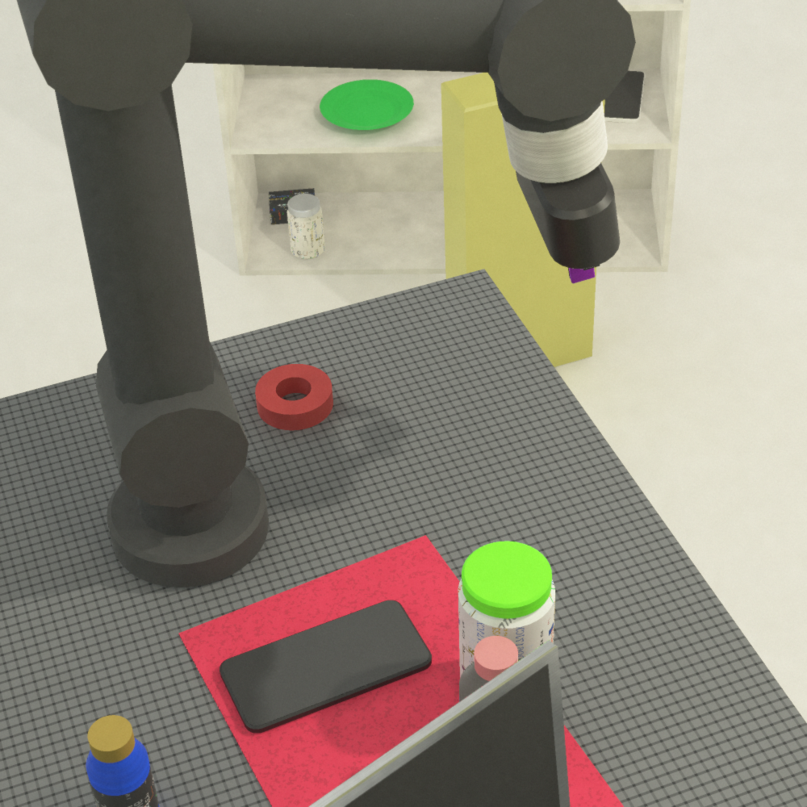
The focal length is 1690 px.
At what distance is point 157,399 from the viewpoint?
4.158 ft

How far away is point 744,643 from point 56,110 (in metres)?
2.556

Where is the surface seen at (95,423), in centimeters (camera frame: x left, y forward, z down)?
(27.7, 152.3, 1.8)

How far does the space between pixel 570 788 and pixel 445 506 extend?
0.301 metres

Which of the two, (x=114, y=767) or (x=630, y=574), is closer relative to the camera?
(x=114, y=767)

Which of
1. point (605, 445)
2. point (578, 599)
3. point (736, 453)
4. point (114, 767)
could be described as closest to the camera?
point (114, 767)

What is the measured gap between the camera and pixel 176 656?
131.8cm

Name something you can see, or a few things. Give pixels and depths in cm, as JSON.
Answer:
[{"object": "phone", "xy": [324, 666], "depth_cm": 129.2}, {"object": "bottle", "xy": [119, 766], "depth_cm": 113.9}]

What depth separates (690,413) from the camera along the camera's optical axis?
276.0 cm

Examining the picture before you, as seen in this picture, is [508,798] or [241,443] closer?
[508,798]

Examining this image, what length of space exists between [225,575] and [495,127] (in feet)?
4.194

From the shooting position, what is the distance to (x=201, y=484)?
131.2 centimetres

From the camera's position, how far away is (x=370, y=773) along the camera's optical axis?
0.953 meters

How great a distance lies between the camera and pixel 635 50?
3.020 m

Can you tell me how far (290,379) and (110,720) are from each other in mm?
463

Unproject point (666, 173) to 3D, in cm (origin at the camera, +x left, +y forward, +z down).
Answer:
(-45.7, 294.0, -39.8)

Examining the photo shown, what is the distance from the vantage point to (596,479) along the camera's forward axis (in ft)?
4.745

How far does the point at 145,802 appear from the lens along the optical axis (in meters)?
1.170
